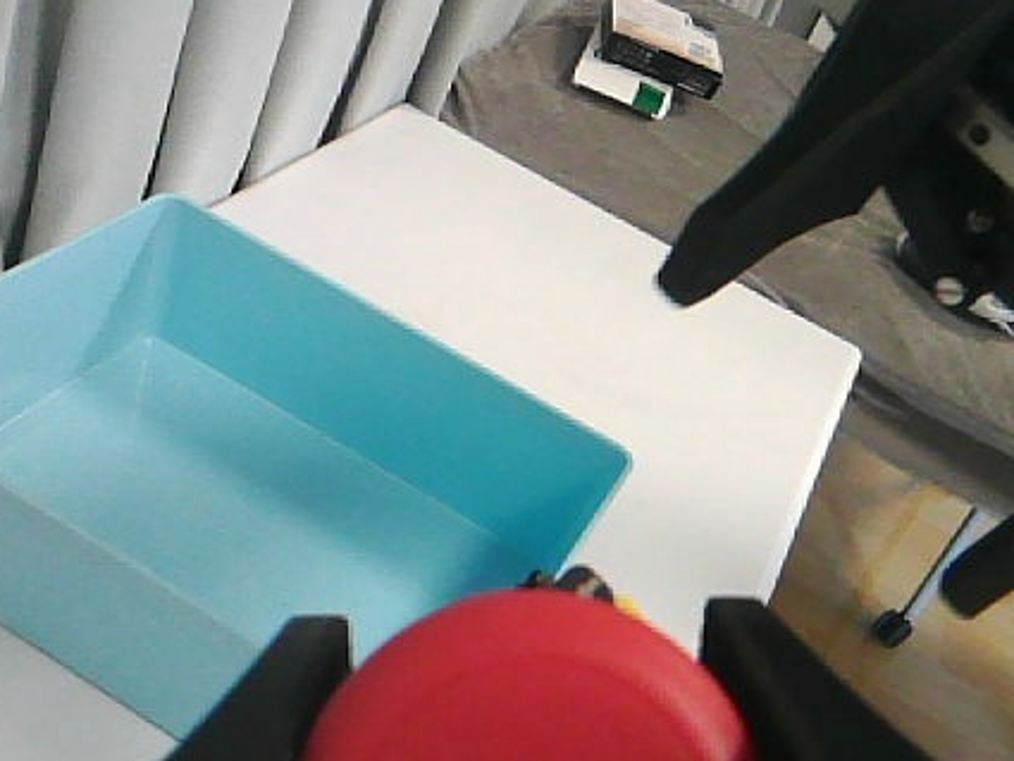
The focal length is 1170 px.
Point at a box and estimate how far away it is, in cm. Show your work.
Location: (156, 447)
Edge pixels: (83, 674), (311, 274)
Size in the image = sqrt((311 - 83)^2 + (674 - 274)^2) = 460 px
Real size ≈ 24.9 cm
Distance = focal length * real size / size in the image = 1170 * 24.9 / 460 = 63.3 cm
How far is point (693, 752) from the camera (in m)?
0.092
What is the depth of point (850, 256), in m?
1.154
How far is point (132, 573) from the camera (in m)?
0.477
